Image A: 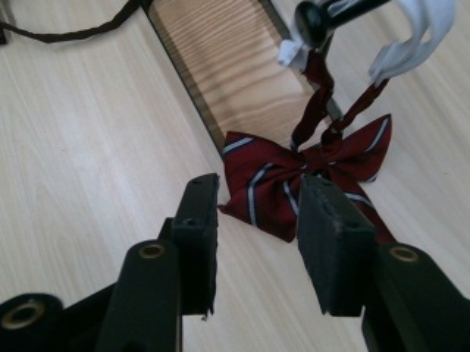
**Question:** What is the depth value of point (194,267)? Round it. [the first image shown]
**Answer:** Point (194,267) sits about 7 centimetres away.

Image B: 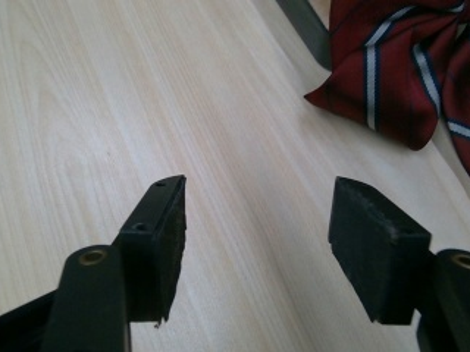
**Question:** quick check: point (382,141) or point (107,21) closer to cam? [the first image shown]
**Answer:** Pretty sure it's point (382,141).

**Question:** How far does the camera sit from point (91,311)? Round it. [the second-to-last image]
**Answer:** The depth is 6 centimetres.

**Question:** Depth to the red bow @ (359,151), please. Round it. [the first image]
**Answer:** About 24 centimetres from the camera.

